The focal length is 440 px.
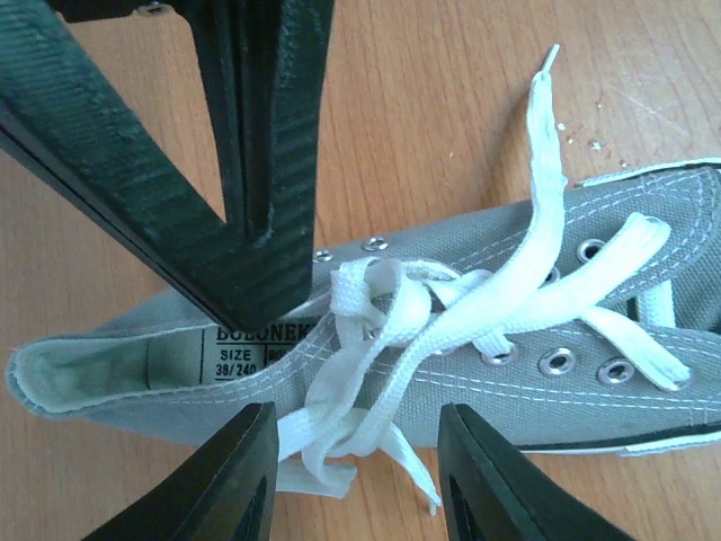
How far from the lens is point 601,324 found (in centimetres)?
10.8

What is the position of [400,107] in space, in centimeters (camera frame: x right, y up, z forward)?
(1.9, 7.1, 18.8)

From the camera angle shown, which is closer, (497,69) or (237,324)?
(237,324)

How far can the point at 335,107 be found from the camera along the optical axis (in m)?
0.19

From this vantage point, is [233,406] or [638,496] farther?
[638,496]

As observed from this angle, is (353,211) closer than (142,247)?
No

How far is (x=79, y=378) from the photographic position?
12.6cm

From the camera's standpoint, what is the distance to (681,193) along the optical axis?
0.13 m

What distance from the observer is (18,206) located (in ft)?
0.68

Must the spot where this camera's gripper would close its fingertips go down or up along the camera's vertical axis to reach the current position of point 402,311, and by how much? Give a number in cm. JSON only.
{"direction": "up", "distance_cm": 2.6}

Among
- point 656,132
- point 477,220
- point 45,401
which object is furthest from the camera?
point 656,132

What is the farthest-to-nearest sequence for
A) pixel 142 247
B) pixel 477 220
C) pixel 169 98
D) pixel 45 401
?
pixel 169 98 > pixel 477 220 > pixel 45 401 > pixel 142 247

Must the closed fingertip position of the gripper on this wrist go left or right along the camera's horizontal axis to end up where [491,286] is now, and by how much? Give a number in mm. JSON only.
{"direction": "right", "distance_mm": 31}

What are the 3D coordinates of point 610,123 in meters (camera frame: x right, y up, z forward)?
(0.101, 0.059, 0.173)

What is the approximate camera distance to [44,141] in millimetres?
48

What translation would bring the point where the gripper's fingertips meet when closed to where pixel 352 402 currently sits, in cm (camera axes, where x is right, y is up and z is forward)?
(-0.2, 0.3, 1.1)

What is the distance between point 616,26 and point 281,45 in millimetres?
179

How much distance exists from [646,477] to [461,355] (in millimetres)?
97

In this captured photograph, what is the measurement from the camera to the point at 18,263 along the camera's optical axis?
0.668ft

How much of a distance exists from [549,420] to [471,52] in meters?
0.15

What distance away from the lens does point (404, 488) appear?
0.17m

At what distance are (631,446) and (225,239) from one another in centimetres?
13.8

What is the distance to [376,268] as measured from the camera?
0.349 feet

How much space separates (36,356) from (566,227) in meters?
0.15

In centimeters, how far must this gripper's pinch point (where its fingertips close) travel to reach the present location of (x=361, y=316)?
2.6

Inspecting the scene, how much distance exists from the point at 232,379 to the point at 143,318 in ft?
0.15

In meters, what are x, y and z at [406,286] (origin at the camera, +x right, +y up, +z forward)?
(0.011, -0.003, 0.101)
